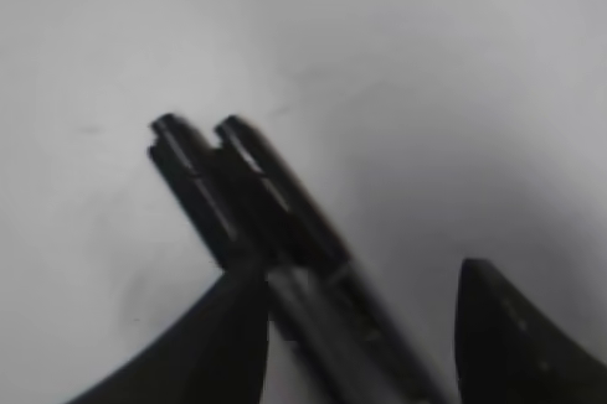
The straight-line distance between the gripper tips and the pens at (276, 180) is 53 millimetres.
